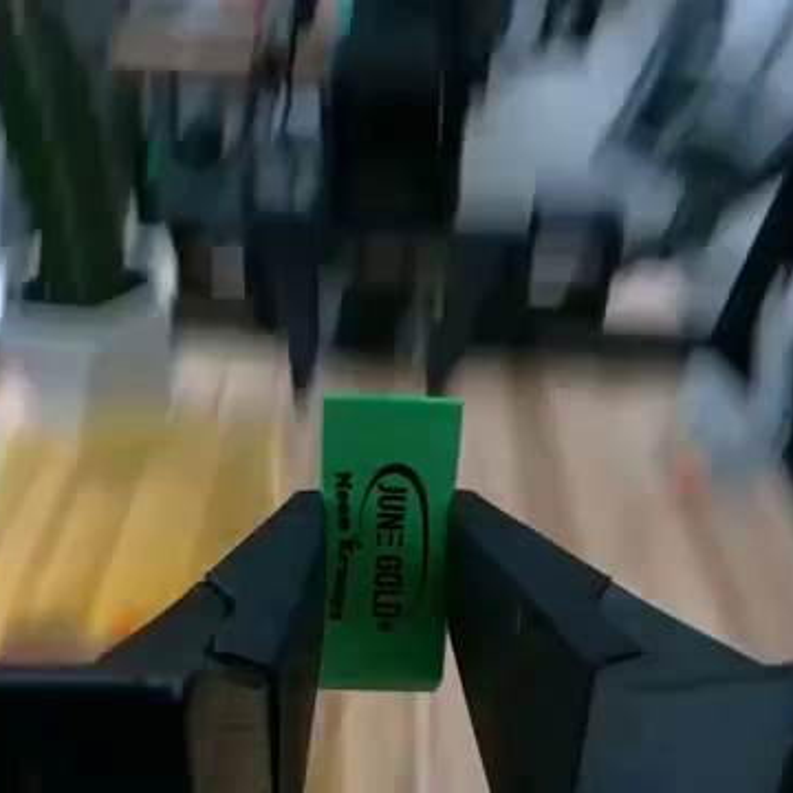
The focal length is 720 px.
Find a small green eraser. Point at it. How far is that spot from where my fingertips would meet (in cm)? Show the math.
Where the fingertips would meet: pixel (394, 527), depth ≈ 11.0 cm
Small green eraser: pixel (390, 450), depth ≈ 9.8 cm
Ahead = object depth − fingertip depth = 9.8 − 11.0 = -1.2 cm
Right of the fingertips ≈ -0.2 cm
Down from the fingertips ≈ -1.2 cm
Total distance = √(ahead² + right² + down²) = √((-1.2)² + (-0.2)² + (-1.2)²) = 1.7 cm
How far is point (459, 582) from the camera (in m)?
0.092
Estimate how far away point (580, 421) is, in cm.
65.8
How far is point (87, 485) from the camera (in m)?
0.580
